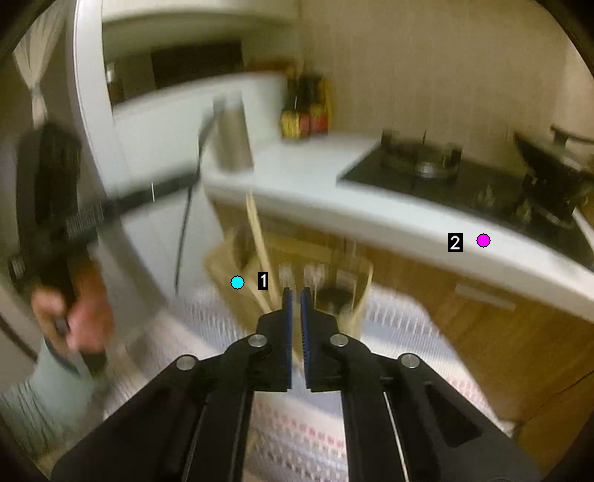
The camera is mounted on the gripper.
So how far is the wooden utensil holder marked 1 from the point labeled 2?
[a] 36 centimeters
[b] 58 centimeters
a
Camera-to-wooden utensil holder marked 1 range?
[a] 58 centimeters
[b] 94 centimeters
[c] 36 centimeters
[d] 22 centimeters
d
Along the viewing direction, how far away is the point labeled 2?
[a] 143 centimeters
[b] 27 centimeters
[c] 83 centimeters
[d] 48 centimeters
b
